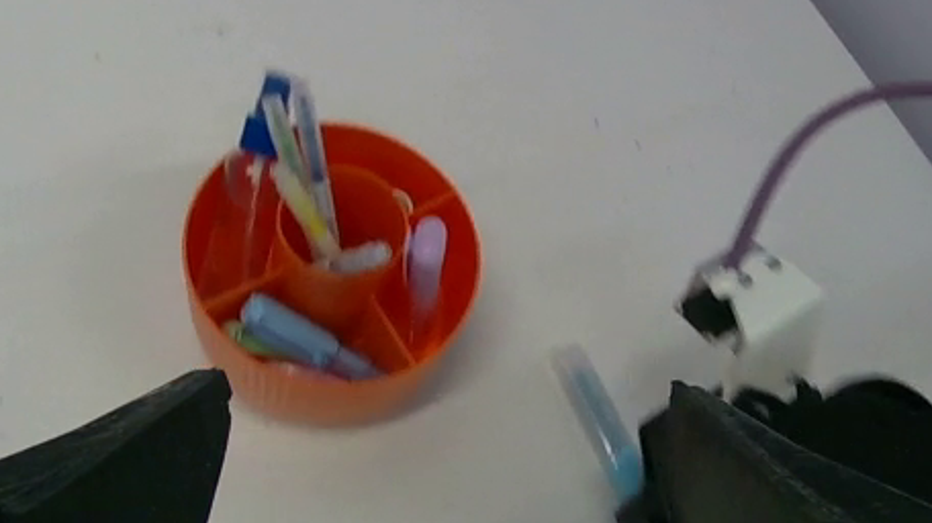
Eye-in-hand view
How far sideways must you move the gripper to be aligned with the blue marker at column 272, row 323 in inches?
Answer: left 3.5
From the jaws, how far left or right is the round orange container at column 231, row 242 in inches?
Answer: left 4.8
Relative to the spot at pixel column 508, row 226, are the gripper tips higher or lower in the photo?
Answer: Lower.
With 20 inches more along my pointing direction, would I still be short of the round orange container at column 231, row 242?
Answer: No.
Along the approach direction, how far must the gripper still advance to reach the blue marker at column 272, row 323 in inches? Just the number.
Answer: 5.9
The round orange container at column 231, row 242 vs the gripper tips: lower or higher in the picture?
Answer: Higher.
